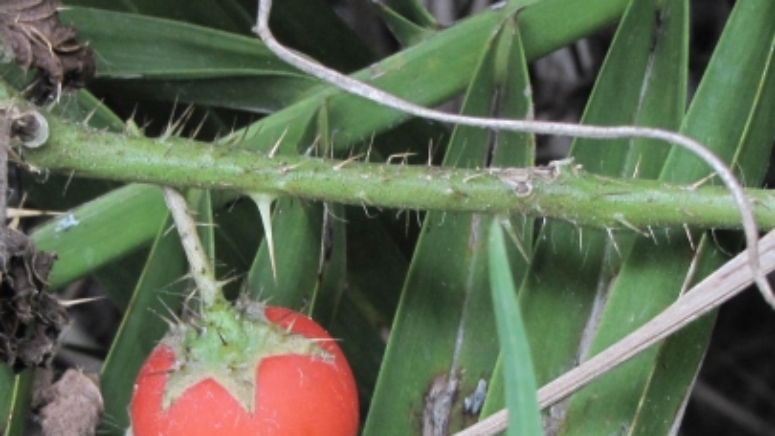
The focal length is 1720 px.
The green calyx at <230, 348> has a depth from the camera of 7.5 in.
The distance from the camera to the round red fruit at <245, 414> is 7.4 in.
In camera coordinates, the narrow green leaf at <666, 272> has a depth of 8.2 in.
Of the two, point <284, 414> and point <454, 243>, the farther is point <454, 243>.
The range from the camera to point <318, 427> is 7.5 in.
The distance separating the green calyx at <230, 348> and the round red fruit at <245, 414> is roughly 0.3 in.
